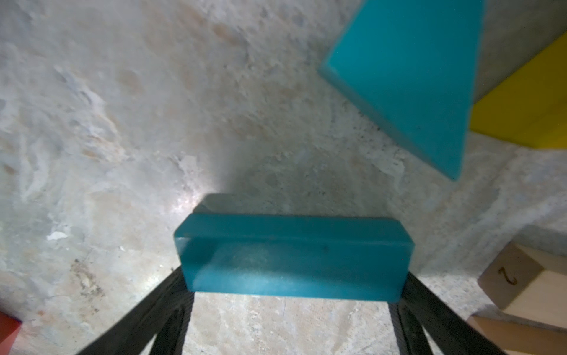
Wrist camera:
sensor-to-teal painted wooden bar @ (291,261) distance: 3.1 inches
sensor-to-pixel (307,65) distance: 2.7 inches
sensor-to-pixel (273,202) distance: 3.4 inches
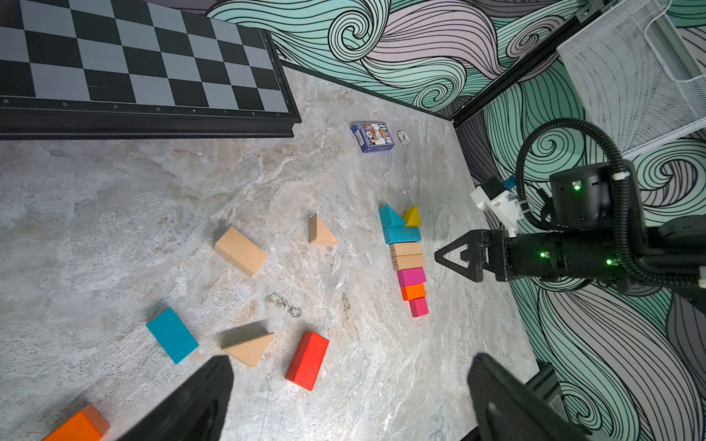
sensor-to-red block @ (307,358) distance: 12.3 inches
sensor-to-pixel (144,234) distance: 11.4 inches
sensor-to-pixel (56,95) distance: 10.1 inches
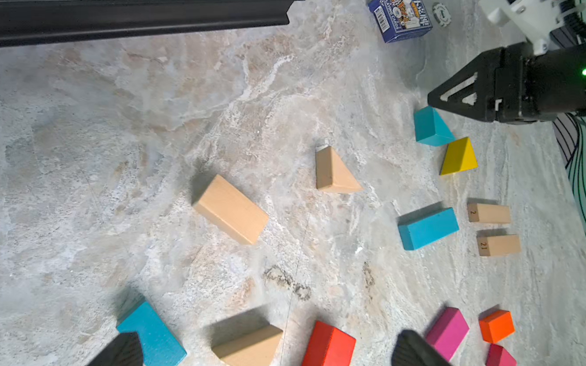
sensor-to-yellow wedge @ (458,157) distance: 16.6 inches
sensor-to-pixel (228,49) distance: 11.9 inches
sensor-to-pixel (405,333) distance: 3.7 inches
